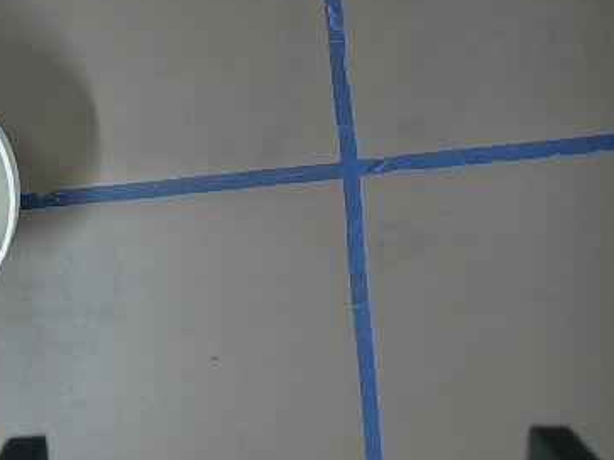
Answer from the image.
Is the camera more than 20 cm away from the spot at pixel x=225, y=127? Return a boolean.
True

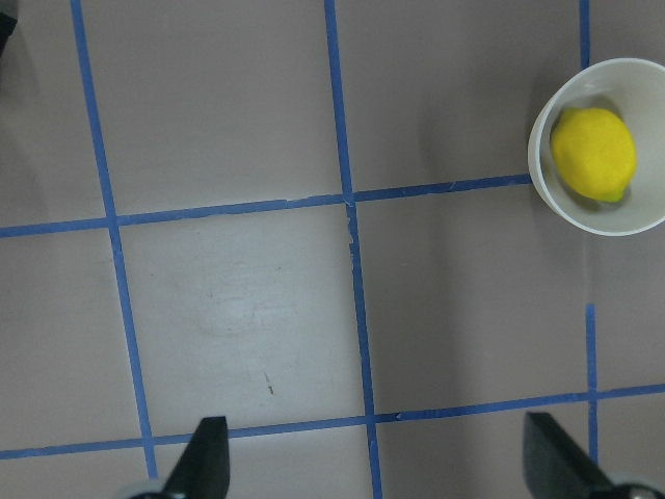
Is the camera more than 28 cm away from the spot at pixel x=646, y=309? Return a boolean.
True

